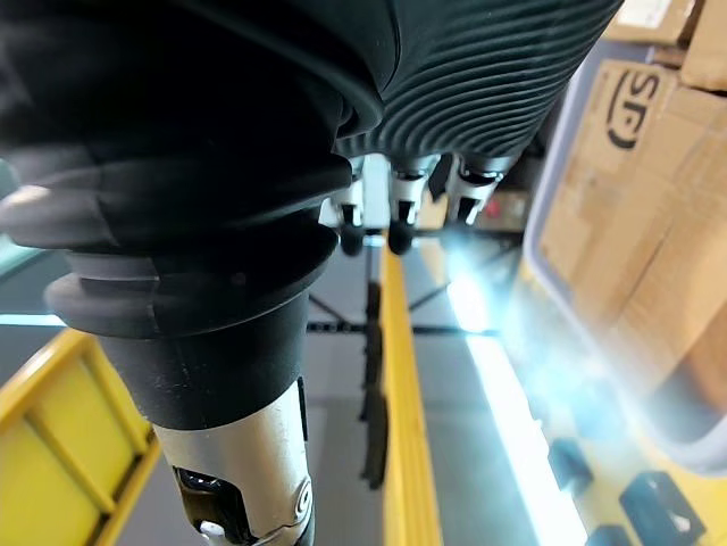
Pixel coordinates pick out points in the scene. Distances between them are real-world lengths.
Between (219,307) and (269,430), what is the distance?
42mm

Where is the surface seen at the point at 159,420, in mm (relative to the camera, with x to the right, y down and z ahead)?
(-43, 29, 74)

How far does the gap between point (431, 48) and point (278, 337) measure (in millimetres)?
64

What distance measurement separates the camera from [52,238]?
5.0 centimetres

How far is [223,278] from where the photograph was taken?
0.058m

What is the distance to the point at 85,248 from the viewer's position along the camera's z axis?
0.051 metres

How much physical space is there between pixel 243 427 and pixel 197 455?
0.014 m

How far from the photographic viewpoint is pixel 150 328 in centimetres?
5.6

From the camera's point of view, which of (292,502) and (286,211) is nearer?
(286,211)

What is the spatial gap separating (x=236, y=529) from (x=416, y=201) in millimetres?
136

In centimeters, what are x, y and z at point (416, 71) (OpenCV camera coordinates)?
(1.2, -4.4, 6.9)

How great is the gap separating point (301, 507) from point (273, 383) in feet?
0.165

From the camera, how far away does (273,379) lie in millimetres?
78

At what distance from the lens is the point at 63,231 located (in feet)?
0.161

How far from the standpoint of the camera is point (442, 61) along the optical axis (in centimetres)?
6.8

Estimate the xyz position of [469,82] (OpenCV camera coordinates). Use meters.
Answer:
(0.025, -0.045, 0.075)

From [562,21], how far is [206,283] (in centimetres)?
8.3

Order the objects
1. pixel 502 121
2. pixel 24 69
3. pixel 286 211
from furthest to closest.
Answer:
pixel 502 121, pixel 286 211, pixel 24 69

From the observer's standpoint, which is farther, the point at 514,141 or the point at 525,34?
the point at 514,141

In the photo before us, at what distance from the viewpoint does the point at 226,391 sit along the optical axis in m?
0.073

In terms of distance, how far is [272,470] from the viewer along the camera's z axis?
89mm

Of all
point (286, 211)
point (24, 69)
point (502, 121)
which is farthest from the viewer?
point (502, 121)

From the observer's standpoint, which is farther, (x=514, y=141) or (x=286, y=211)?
(x=514, y=141)
